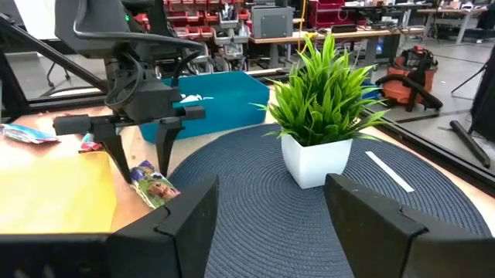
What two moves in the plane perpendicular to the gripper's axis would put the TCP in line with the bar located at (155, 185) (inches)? 5 in to the left, 4 in down
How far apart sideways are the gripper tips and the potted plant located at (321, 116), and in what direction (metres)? 0.06 m to the right
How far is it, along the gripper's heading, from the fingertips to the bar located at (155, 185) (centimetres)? roughly 17 cm
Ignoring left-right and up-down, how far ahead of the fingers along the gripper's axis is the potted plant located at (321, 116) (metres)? roughly 0.15 m
